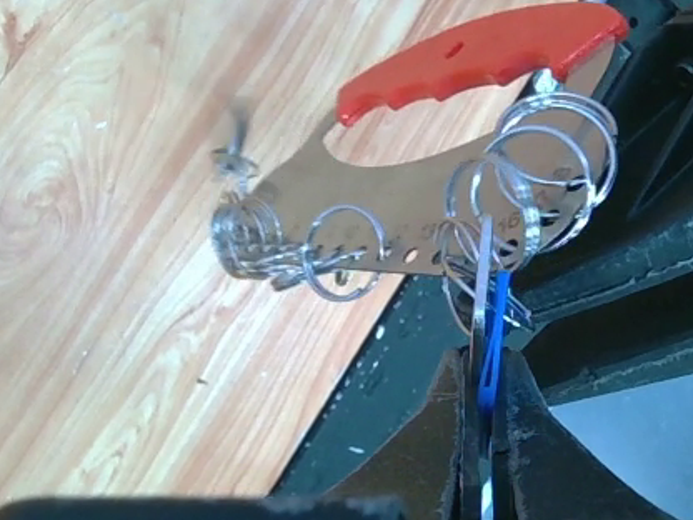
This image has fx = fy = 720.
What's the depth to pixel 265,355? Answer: Roughly 38.8 cm from the viewpoint.
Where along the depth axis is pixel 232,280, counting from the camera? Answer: Around 37.3 cm.
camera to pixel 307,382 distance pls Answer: The camera is 39.8 cm from pixel 307,382.
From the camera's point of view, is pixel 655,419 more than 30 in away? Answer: no
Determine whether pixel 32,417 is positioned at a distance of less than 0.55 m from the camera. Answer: yes
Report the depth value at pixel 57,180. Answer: Roughly 34.2 cm.
